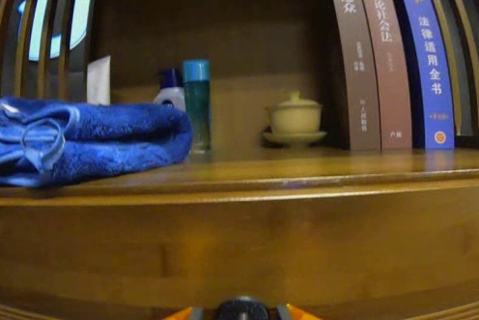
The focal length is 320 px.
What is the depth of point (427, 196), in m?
0.137
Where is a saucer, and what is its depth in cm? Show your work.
Pixel: (293, 140)
Opposite edges: (266, 139), (321, 138)
Apparent span = sqrt((321 - 266)^2 + (139 - 138)^2) = 55 px
Real span: about 7.2 cm
Depth = focal length * real span / apparent span = 320 * 7.2 / 55 = 41.9 cm
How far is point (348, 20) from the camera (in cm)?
29.6
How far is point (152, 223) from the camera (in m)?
0.144
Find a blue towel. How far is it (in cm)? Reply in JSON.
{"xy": [86, 152], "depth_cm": 16.9}
